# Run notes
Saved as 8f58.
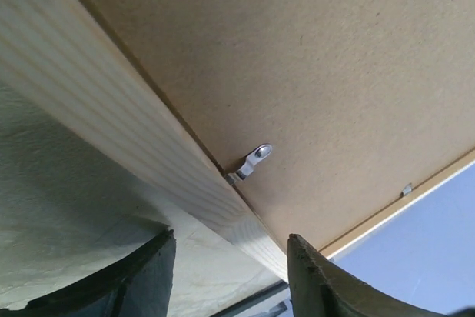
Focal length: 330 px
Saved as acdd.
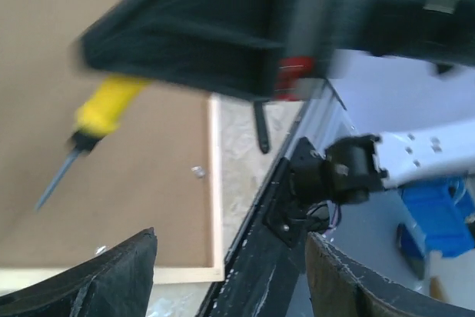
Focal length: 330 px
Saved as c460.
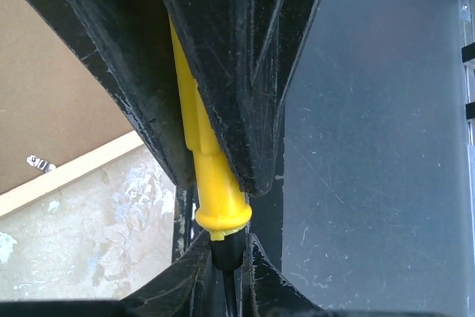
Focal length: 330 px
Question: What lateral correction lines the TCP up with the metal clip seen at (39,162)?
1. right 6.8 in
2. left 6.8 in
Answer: 2. left 6.8 in

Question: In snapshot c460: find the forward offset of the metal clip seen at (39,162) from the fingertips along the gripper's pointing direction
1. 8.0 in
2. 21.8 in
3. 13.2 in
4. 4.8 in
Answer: 4. 4.8 in

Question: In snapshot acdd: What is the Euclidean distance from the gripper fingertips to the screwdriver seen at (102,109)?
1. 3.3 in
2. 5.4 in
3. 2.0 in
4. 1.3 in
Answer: 1. 3.3 in

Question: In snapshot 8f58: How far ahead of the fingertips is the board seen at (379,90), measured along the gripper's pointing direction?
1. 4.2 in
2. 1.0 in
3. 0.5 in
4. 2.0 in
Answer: 2. 1.0 in

